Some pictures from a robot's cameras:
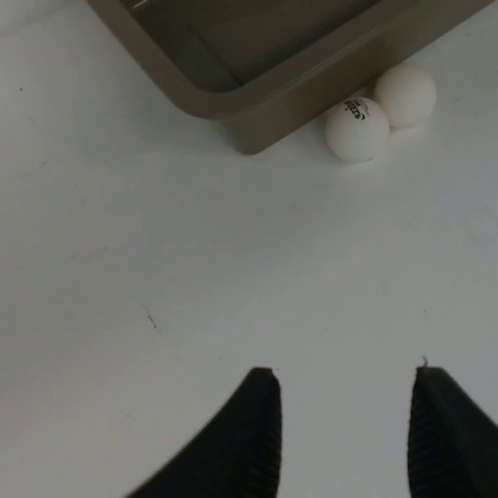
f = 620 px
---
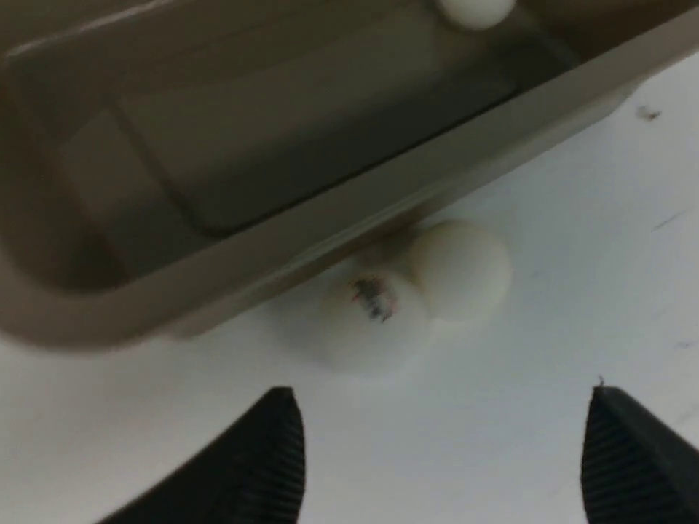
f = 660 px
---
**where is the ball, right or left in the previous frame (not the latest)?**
right

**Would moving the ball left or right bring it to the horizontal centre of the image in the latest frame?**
left

